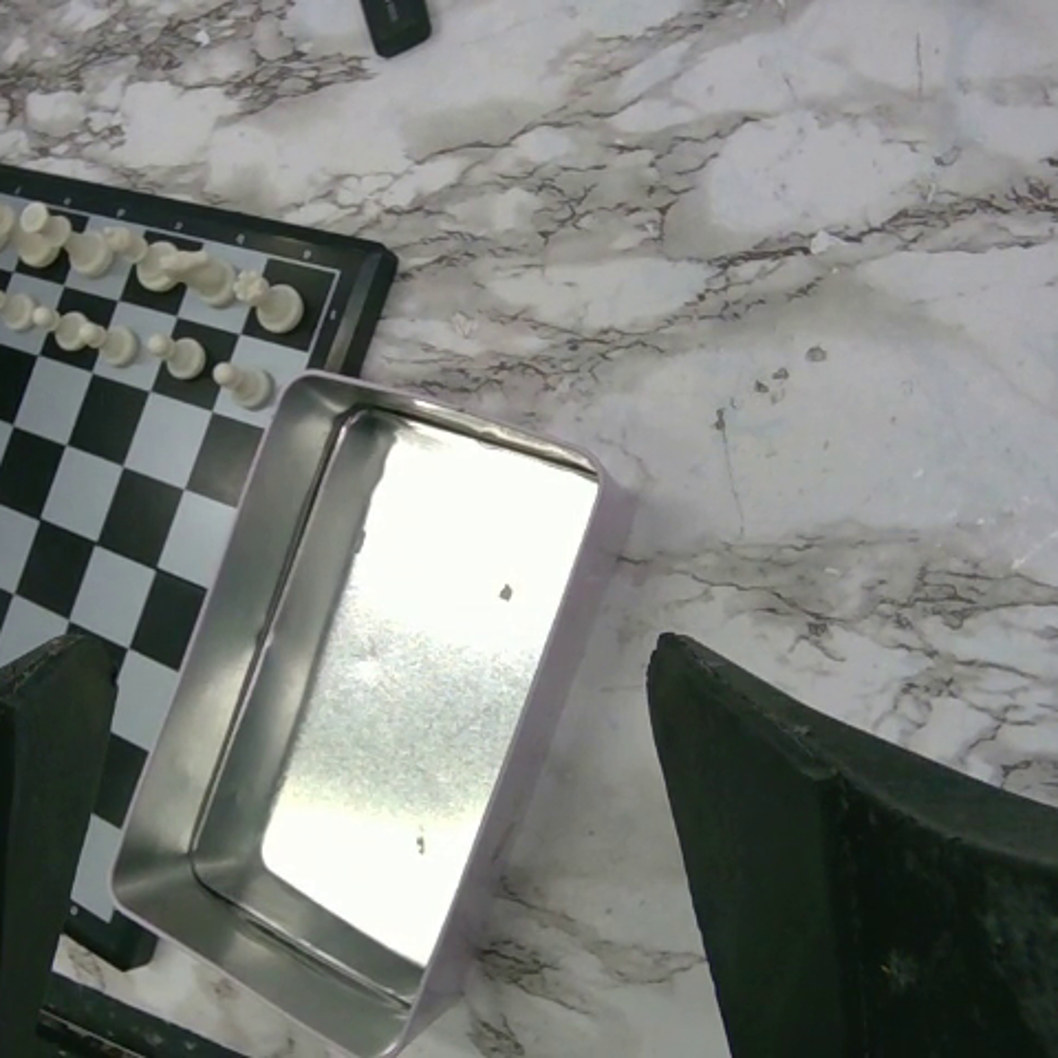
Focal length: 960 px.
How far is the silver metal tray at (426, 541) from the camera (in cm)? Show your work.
Physical size ≈ 20.1 cm
Edge pixels: (259, 994), (468, 418)
Size in pixels = √((468 − 259)² + (994 − 418)²) = 613 px
Depth = focal length × physical size / size in pixels = 960 × 20.1 / 613 = 31.5 cm
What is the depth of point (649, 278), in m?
0.326
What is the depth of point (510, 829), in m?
0.306
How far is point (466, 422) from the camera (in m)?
0.323
